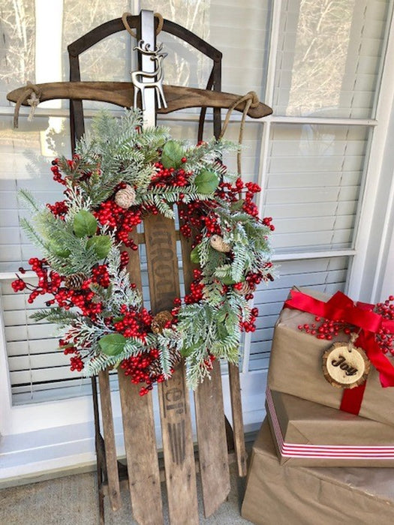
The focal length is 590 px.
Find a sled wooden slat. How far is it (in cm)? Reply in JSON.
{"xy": [209, 421], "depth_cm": 123.9}
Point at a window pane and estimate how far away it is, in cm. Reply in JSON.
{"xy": [314, 184], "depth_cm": 152.0}
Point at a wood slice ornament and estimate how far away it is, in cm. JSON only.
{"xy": [345, 364], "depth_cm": 118.7}
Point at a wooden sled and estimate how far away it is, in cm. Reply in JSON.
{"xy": [161, 296], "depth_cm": 117.3}
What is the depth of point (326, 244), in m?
1.59
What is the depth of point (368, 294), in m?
1.57
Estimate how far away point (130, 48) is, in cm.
128.8
